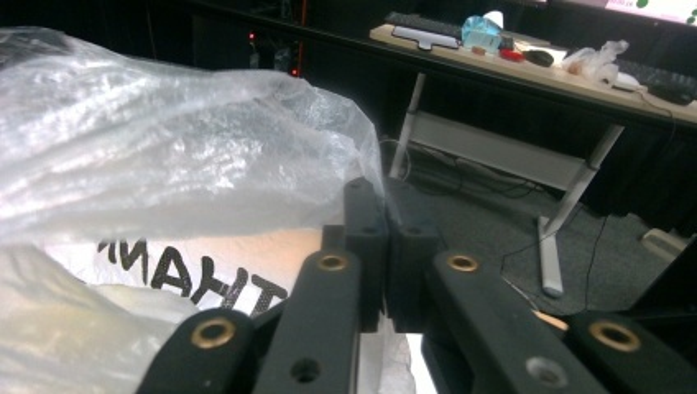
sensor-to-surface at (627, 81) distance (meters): 0.97
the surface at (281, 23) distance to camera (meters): 0.97
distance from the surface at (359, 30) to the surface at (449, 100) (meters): 0.65
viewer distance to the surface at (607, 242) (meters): 1.70
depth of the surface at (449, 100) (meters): 1.50
